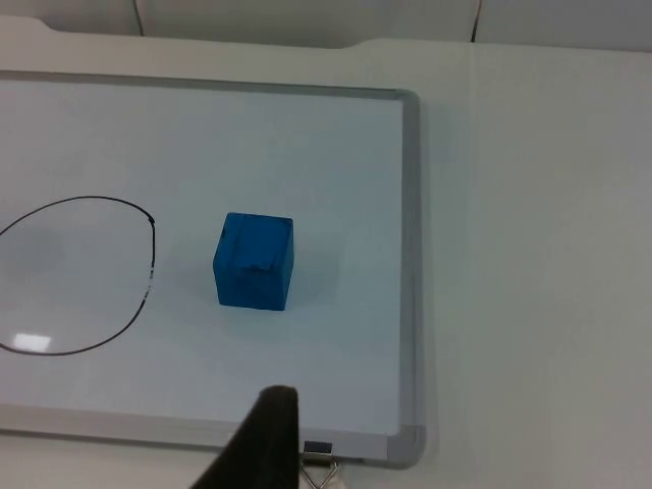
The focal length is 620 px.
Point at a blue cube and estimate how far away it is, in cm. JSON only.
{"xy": [256, 261], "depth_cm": 42.5}
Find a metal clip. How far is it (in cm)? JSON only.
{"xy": [321, 454], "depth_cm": 38.4}
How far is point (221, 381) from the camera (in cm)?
42.1
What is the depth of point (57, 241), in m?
0.504
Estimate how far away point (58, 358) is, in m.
0.435
